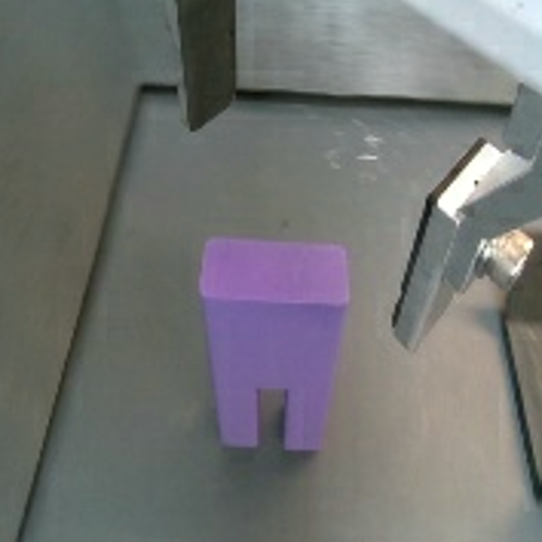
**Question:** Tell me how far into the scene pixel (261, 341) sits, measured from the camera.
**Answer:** Estimated at 7.3 in.

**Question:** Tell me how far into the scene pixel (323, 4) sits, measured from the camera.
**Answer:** Estimated at 14.2 in.

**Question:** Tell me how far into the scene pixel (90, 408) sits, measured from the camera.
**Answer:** Estimated at 10.1 in.

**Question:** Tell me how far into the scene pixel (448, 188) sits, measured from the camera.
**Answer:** Estimated at 4.5 in.

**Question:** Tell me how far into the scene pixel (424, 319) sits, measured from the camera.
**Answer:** Estimated at 5.2 in.

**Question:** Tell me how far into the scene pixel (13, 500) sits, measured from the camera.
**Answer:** Estimated at 8.7 in.

